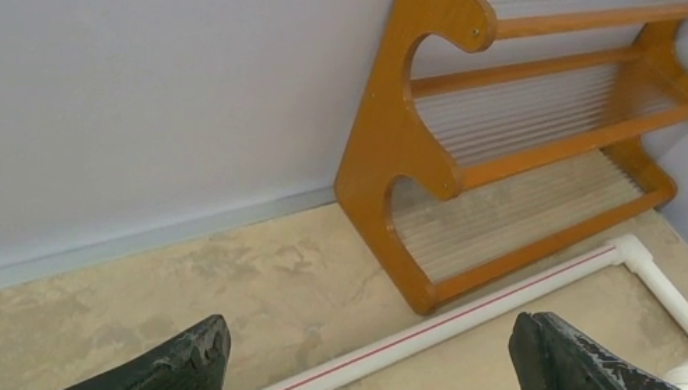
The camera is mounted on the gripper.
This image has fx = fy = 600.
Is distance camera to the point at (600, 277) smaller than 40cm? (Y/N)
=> N
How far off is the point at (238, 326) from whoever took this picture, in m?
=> 0.578m
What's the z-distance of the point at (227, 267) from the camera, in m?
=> 0.619m
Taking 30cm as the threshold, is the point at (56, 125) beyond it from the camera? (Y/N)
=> Y
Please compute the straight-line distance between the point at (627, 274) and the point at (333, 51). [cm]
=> 46.4cm
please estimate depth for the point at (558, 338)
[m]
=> 0.126m
